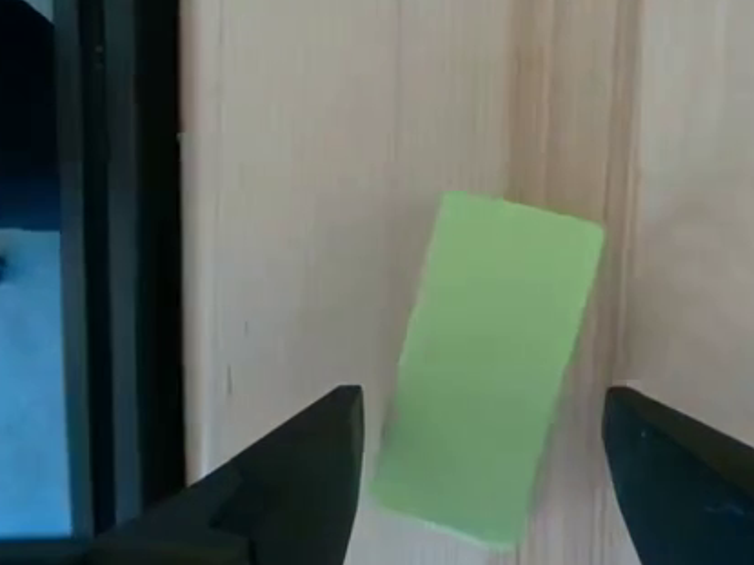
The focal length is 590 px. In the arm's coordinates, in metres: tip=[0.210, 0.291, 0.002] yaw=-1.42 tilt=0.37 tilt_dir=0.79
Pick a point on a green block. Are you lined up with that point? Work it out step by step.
Green block: pixel (513, 258)
Where the gripper would land: (496, 413)
Gap right in the picture: about 0.003 m
Gap up in the picture: about 0.029 m
Picture right, in the arm's axes = (cos(yaw), sin(yaw)) = (cos(-1.42), sin(-1.42)) = (0.150, -0.989)
Picture up, in the arm's axes = (-sin(yaw), cos(yaw)) = (0.989, 0.150)
Move = gap right * picture right + gap up * picture up = 0.003 * (0.150, -0.989) + 0.029 * (0.989, 0.150) = (0.029, 0.001) m
New position = tip + move = (0.210, 0.291) + (0.029, 0.001) = (0.239, 0.292) m
Distance to move = sqrt(0.029^2 + 0.001^2) = 0.029 m
Lined up (within 0.02 m)? 0.029 >= 0.02, so no
